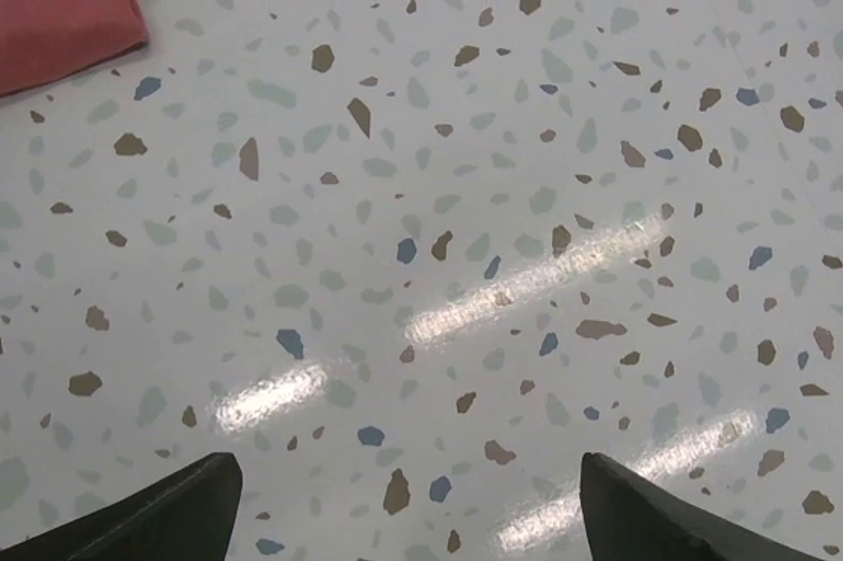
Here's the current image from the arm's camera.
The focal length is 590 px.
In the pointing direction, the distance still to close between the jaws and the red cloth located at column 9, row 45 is 27.8 cm.
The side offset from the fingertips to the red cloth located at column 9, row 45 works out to 23.4 cm to the left.
